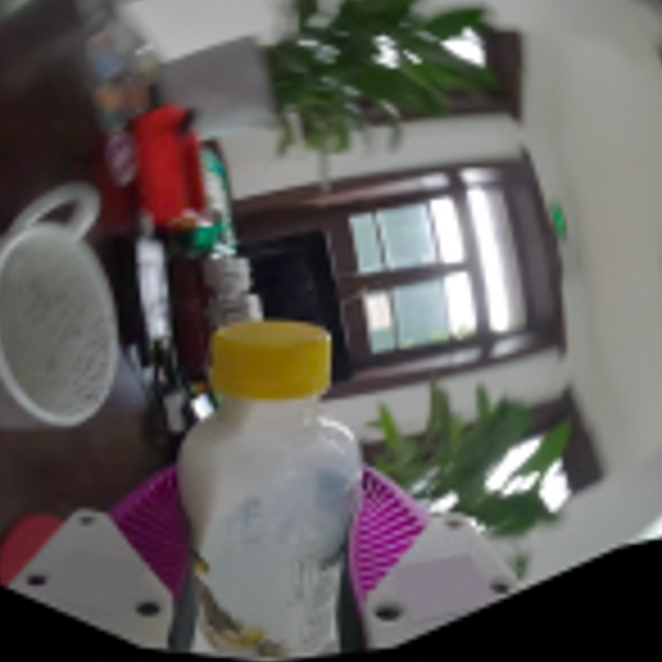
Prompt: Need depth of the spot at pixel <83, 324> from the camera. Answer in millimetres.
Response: 179mm

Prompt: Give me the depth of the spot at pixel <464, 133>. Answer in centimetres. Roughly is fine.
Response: 301cm

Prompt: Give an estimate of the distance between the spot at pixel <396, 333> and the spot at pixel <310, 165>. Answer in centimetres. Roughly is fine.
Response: 162cm

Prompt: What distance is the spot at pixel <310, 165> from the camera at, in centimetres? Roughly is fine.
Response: 307cm

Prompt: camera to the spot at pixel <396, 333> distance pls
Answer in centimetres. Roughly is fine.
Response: 351cm

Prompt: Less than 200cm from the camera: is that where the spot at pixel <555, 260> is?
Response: nope

